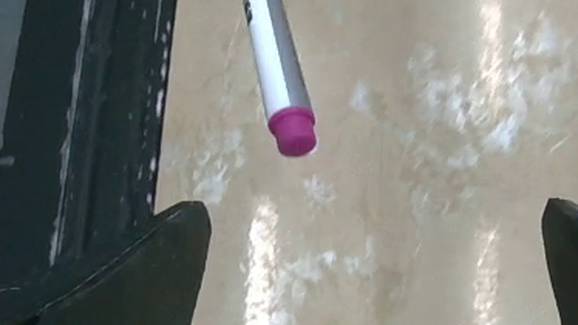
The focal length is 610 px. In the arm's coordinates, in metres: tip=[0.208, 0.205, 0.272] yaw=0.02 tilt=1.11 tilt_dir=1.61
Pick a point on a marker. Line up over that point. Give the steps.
Marker: pixel (282, 81)
Where the gripper would land: (389, 258)
Offset right in the image ≈ -0.021 m
Offset up in the image ≈ 0.029 m
Image right, in the arm's axes = (cos(yaw), sin(yaw)) = (cos(0.02), sin(0.02)) = (1.000, 0.020)
Image up, in the arm's axes = (-sin(yaw), cos(yaw)) = (-0.020, 1.000)
Move = offset right × image right + offset up × image up = -0.021 × (1.000, 0.020) + 0.029 × (-0.020, 1.000) = (-0.022, 0.029) m
Goal = tip + move = (0.208, 0.205) + (-0.022, 0.029) = (0.186, 0.234) m
Length of the move = √((-0.022)² + 0.029²) = 0.036 m
Already lined up (within 0.02 m)? 0.036 ≥ 0.02, so no
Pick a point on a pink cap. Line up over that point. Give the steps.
Pink cap: pixel (292, 124)
Where the gripper would land: (389, 258)
Offset right in the image ≈ -0.018 m
Offset up in the image ≈ 0.018 m
Image right, in the arm's axes = (cos(yaw), sin(yaw)) = (cos(0.02), sin(0.02)) = (1.000, 0.020)
Image up, in the arm's axes = (-sin(yaw), cos(yaw)) = (-0.020, 1.000)
Move = offset right × image right + offset up × image up = -0.018 × (1.000, 0.020) + 0.018 × (-0.020, 1.000) = (-0.018, 0.018) m
Goal = tip + move = (0.208, 0.205) + (-0.018, 0.018) = (0.190, 0.223) m
Length of the move = √((-0.018)² + 0.018²) = 0.025 m
Already lined up (within 0.02 m)? 0.025 ≥ 0.02, so no
